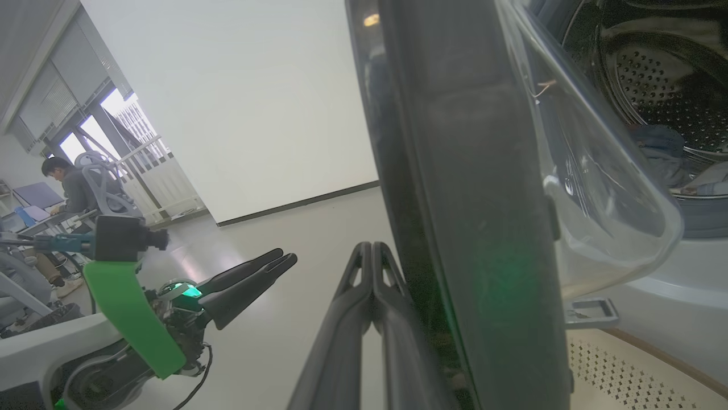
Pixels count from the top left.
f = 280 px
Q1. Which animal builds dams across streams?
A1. The beaver

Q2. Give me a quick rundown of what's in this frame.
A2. A gripper's closed dark fingers point into the frame beside an open front-loading washer door, with the drum and some fabric visible at the right. Another robot arm with a bright green part and black fingers is at the lower left. Behind it is a white wall or panel, and a person sits by the windows in the background.

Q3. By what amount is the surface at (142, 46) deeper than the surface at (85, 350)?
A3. 165 centimeters

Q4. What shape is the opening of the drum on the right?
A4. Round

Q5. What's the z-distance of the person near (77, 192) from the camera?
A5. 239 centimeters

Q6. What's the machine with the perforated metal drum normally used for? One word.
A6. Laundry

